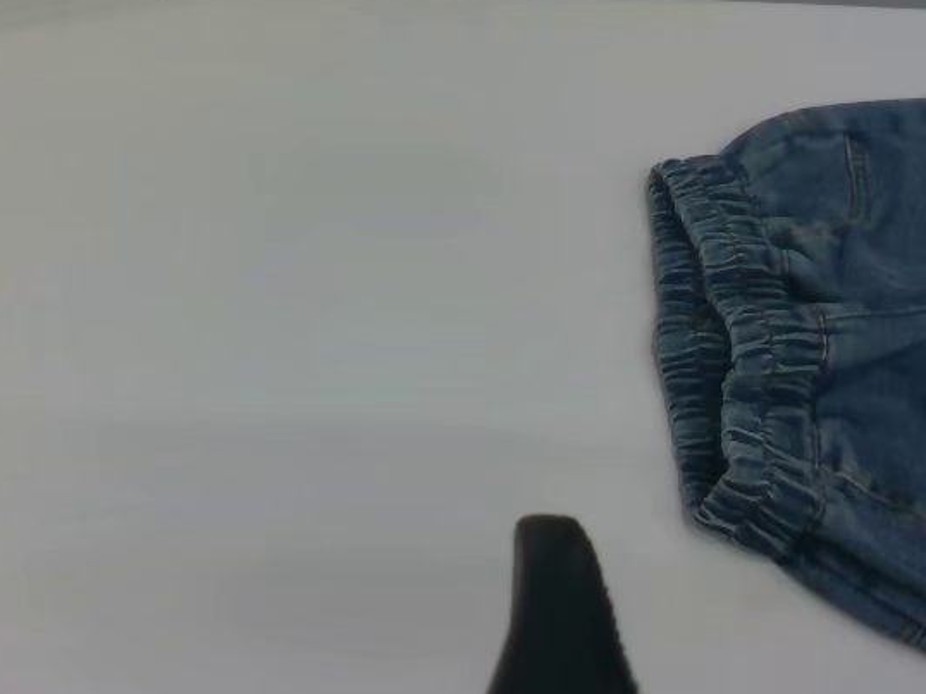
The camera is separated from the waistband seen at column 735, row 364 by 51.3 centimetres.
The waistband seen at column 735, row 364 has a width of 7.7 centimetres.
